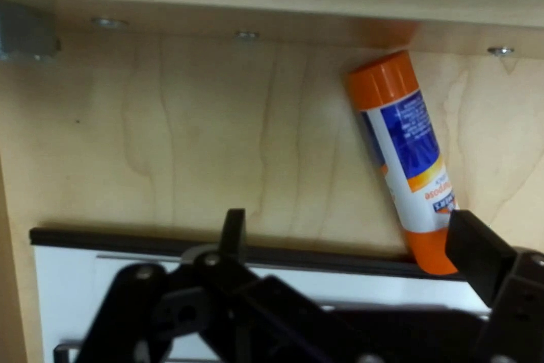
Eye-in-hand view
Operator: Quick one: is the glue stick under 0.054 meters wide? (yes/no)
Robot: yes
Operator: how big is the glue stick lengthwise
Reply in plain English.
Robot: About 0.105 meters.
